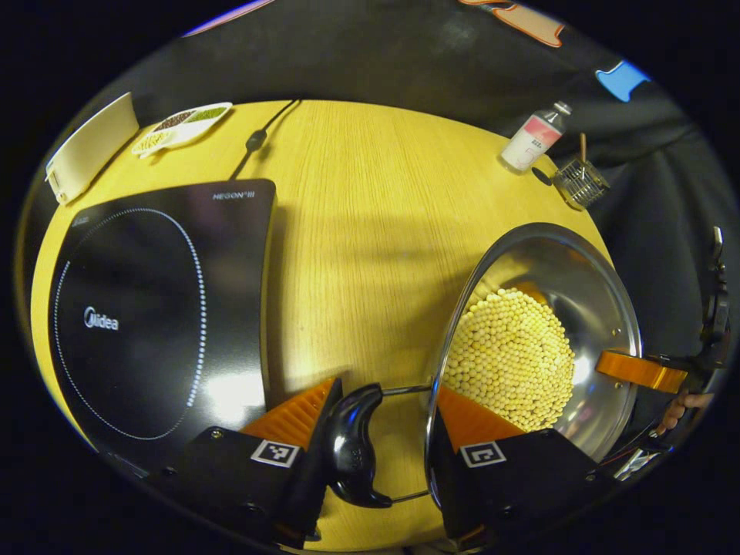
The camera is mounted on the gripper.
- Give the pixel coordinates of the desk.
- (366, 232)
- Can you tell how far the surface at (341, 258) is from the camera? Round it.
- About 20 cm
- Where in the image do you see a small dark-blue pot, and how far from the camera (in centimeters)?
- Can't see any small dark-blue pot
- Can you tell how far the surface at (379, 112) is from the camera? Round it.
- About 32 cm
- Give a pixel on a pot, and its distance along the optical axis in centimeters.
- (544, 338), 18 cm
